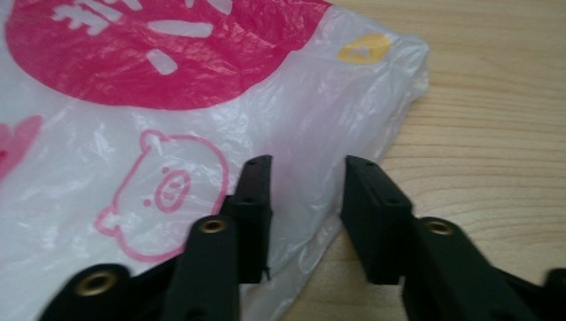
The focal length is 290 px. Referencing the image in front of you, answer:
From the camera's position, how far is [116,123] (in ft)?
0.365

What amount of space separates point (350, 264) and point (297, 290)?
0.087ft

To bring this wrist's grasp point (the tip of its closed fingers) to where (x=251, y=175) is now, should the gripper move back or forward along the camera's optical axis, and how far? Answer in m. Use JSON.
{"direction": "back", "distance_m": 0.031}

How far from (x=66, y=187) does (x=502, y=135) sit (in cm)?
17.1

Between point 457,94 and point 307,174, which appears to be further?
point 457,94

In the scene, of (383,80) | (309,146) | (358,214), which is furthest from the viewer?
(383,80)

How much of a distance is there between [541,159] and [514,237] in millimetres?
39

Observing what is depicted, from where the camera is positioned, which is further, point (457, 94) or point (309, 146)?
point (457, 94)

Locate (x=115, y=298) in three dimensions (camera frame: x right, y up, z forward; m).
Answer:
(-0.030, -0.025, 0.052)

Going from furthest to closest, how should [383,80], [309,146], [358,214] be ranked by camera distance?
[383,80] > [309,146] > [358,214]

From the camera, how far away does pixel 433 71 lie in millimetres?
144

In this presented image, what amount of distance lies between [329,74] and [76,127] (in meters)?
0.103

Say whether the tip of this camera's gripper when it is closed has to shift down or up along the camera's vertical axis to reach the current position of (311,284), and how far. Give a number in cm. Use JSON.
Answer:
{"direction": "down", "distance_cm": 3.3}

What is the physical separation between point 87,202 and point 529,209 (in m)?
0.157

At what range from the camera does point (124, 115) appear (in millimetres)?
113

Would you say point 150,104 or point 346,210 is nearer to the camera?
point 346,210

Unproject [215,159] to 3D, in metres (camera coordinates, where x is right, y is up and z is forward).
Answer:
(-0.023, 0.000, 0.102)

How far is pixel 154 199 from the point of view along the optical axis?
0.096 meters

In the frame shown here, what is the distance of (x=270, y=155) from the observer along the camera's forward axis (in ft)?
0.307

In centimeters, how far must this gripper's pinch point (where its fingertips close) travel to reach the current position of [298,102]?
3.0

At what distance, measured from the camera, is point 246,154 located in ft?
0.336

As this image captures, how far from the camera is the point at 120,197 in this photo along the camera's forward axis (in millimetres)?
97

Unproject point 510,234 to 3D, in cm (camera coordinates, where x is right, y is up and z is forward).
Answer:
(8.2, -2.7, 10.3)

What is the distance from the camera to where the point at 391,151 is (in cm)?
11.4

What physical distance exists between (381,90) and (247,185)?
0.074 metres

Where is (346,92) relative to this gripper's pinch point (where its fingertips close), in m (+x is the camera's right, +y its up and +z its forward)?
(0.017, 0.034, 0.006)

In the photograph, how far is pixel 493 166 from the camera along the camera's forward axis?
117 mm
